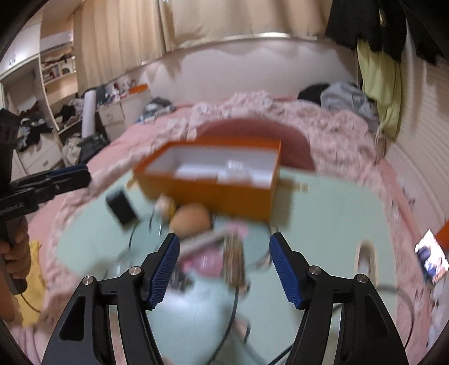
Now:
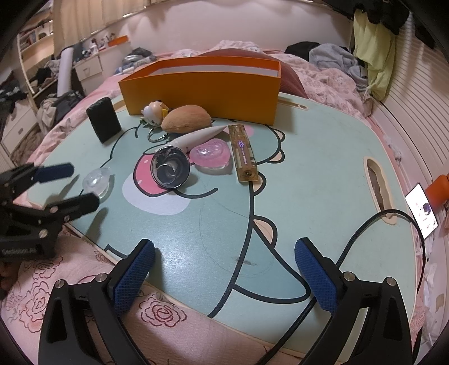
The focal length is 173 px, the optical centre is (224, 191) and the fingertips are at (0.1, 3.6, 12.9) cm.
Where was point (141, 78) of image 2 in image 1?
[150, 177]
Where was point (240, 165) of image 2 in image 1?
[229, 278]
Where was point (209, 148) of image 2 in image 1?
[205, 259]
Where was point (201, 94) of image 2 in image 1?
[204, 194]
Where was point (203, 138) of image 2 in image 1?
[202, 248]
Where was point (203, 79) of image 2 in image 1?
[202, 186]
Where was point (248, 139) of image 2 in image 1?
[240, 246]
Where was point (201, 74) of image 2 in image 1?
[200, 182]
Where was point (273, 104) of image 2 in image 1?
[267, 205]
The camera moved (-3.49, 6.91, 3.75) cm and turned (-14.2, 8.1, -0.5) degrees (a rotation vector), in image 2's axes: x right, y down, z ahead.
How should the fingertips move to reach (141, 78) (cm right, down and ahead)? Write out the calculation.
Match in image 1: (150, 177)
Lens distortion: too large to triangulate
Depth by eye ≈ 18.3 cm
Right of the camera ≈ -11.5 cm
Down from the camera ≈ -15.7 cm
Offset = (right, down, depth) − fingertips = (-11.5, -15.7, 18.3) − (0.1, 3.6, 12.9) = (-11.6, -19.3, 5.4) cm
Between the fingers? no
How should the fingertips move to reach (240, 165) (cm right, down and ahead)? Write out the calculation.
Match in image 1: (229, 278)
Lens distortion: too large to triangulate
Depth by eye ≈ 14.0 cm
Right of the camera = (x − centre x) × depth / focal length = (240 − 224) × 14.0 / 173 = 1.3 cm
Down from the camera = (y − centre y) × depth / focal length = (165 − 191) × 14.0 / 173 = -2.1 cm
Offset = (right, down, depth) − fingertips = (1.3, -2.1, 14.0) − (0.1, 3.6, 12.9) = (1.2, -5.7, 1.1) cm
Between the fingers? no
